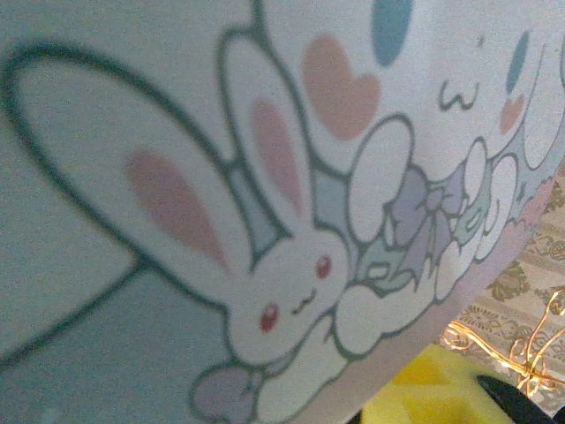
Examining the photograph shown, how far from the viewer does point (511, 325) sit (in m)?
0.523

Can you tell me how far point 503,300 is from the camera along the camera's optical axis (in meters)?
0.527

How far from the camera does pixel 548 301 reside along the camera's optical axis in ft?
1.650

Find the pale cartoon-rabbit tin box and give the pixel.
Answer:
[266,220]

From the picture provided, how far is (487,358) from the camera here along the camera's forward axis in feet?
1.717

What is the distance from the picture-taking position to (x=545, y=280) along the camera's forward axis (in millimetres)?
508

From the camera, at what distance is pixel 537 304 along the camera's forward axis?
511mm

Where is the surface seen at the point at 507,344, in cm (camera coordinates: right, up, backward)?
(34.0, -20.2, -52.2)

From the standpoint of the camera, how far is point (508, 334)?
1.717 ft

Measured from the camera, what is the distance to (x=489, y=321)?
53.3 cm

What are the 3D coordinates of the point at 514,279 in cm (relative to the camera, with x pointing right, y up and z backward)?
(35.0, -10.3, -52.1)
